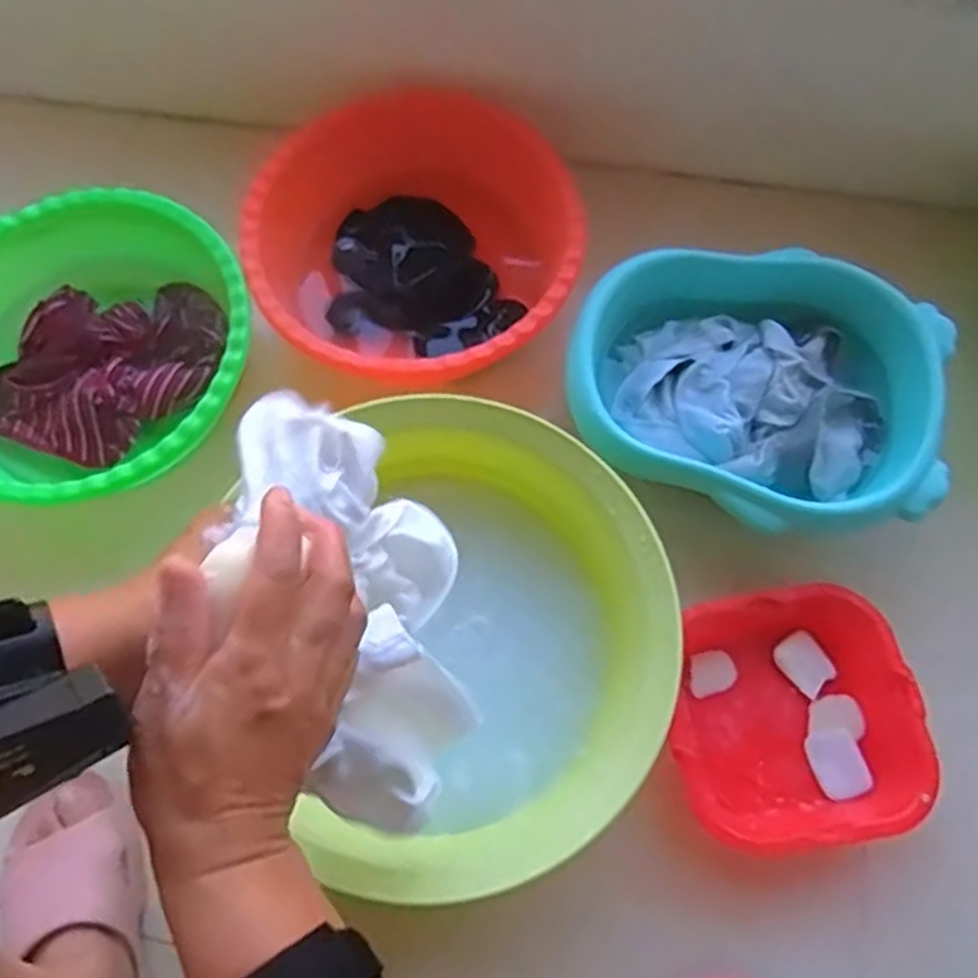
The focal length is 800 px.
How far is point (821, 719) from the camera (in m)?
0.60
